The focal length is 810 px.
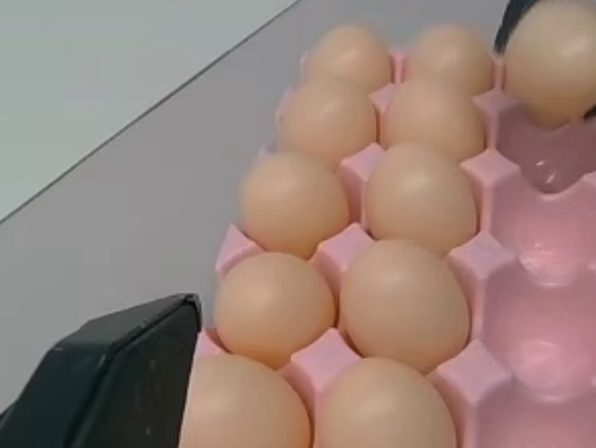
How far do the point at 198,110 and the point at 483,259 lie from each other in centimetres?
18.4

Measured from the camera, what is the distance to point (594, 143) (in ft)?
0.960

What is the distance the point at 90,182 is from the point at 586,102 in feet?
0.685

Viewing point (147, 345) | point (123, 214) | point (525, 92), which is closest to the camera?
point (147, 345)

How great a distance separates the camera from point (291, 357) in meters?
0.240

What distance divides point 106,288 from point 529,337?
0.158 m

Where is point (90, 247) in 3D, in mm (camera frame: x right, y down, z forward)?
(-81, 10, 328)

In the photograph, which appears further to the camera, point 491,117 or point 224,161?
point 224,161

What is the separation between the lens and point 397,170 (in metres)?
0.269

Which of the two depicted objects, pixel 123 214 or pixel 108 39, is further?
pixel 108 39

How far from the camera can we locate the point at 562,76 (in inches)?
11.07

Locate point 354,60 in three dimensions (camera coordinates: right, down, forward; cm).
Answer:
(2.4, -6.8, 34.0)

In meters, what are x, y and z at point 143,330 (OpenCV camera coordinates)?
(-0.016, 0.011, 0.084)

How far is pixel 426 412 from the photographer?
0.692ft

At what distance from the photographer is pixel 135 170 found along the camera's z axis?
362 millimetres

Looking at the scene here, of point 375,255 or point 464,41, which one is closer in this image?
point 375,255

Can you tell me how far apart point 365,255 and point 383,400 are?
0.051 m

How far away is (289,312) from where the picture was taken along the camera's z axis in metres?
0.241

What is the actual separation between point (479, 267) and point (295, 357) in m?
0.065

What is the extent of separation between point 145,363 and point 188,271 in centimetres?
23.2

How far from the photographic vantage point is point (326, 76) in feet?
1.055

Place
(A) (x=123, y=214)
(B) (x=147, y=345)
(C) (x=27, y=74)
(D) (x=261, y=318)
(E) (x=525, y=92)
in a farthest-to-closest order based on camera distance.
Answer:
(C) (x=27, y=74)
(A) (x=123, y=214)
(E) (x=525, y=92)
(D) (x=261, y=318)
(B) (x=147, y=345)

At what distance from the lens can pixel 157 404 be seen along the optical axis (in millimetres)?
87
